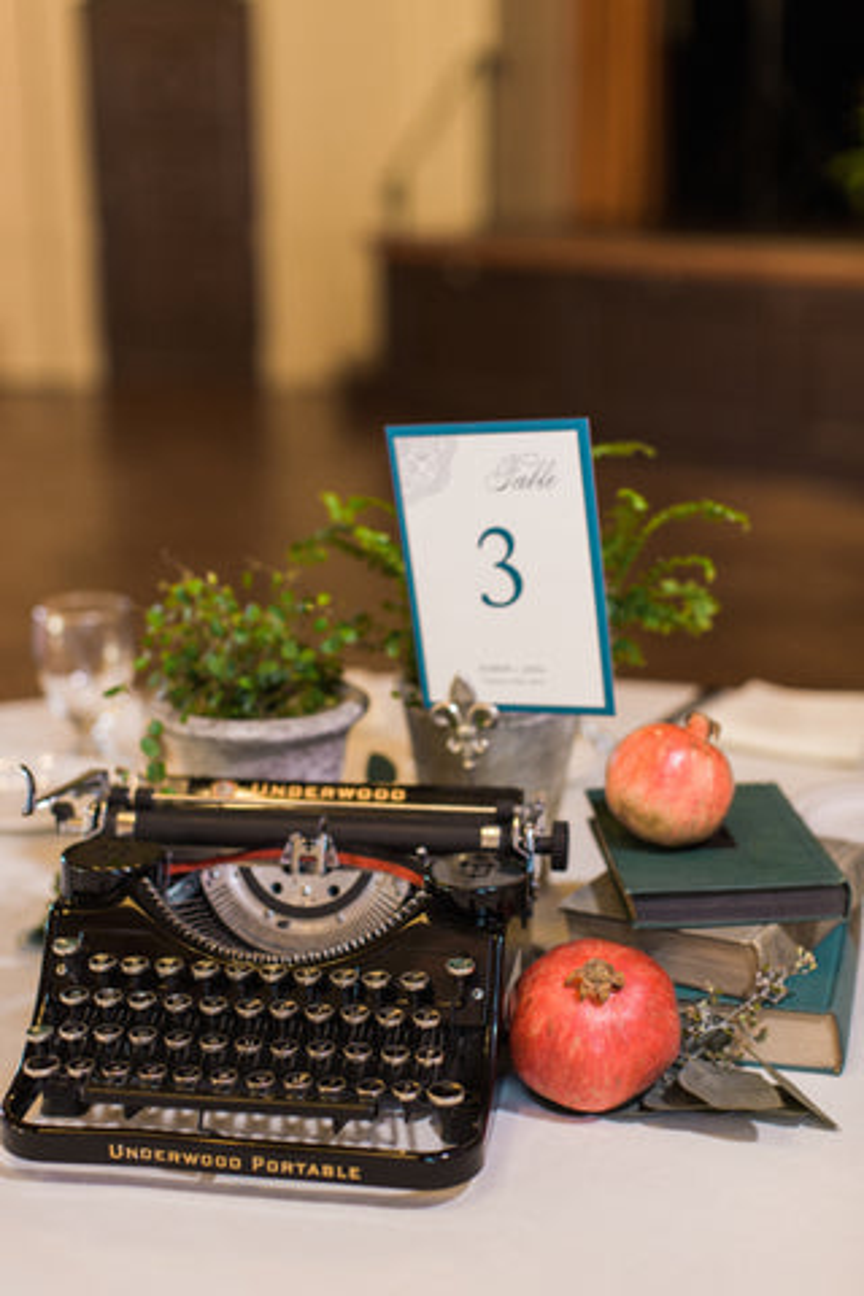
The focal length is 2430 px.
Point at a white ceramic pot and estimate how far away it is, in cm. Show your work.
Location: (263, 743)
Edges: (163, 749), (346, 738)
Apparent size = √((346 − 163)² + (749 − 738)²) = 183 px
Real size ≈ 11.8 cm
Distance = focal length × real size ÷ apparent size = 2430 × 11.8 ÷ 183 = 156.7 cm
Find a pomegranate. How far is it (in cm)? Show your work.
Location: (592, 1024)
Edges: (533, 1089), (652, 959)
Apparent size = √((652 − 533)² + (1089 − 959)²) = 176 px
Real size ≈ 9.4 cm
Distance = focal length × real size ÷ apparent size = 2430 × 9.4 ÷ 176 = 129.8 cm
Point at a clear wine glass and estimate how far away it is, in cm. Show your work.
Location: (82, 654)
Edges: (79, 749), (87, 589)
Apparent size = √((87 − 79)² + (749 − 589)²) = 160 px
Real size ≈ 12.4 cm
Distance = focal length × real size ÷ apparent size = 2430 × 12.4 ÷ 160 = 188.3 cm
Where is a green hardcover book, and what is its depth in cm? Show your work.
Location: (727, 868)
Edges: (608, 865), (841, 873)
Apparent size = √((841 − 608)² + (873 − 865)²) = 233 px
Real size ≈ 13.1 cm
Distance = focal length × real size ÷ apparent size = 2430 × 13.1 ÷ 233 = 136.6 cm
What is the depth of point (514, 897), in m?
1.346
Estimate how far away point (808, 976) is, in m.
1.369
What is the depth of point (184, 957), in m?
1.350
